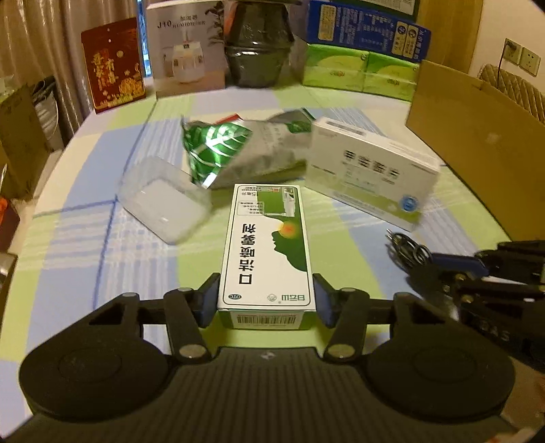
To fit around the green-and-white medicine box at (265,282), the fingers should spread 2 inches.
